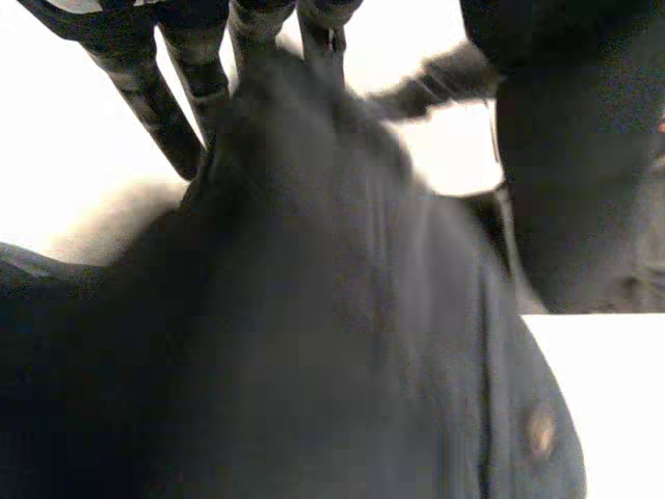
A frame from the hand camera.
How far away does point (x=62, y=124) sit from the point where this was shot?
roughly 57.0 centimetres

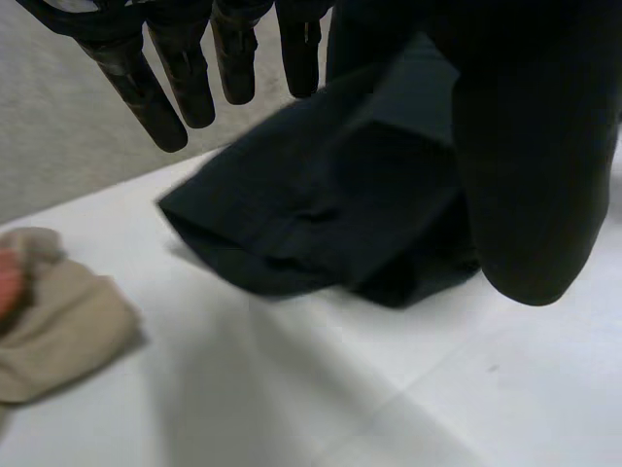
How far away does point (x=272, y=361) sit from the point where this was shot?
roughly 20.8 centimetres

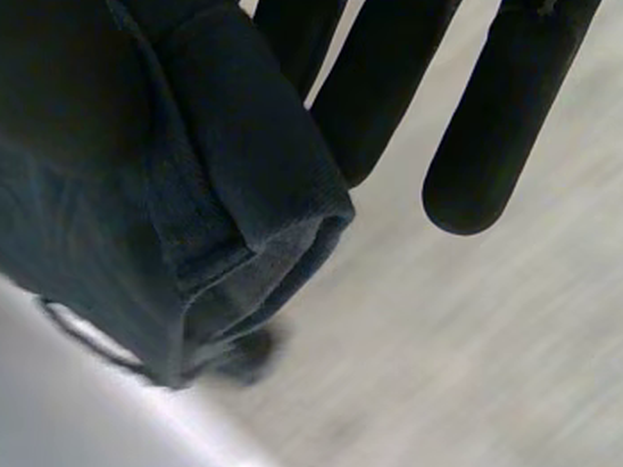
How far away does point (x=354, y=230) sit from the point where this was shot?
roughly 57.6 centimetres

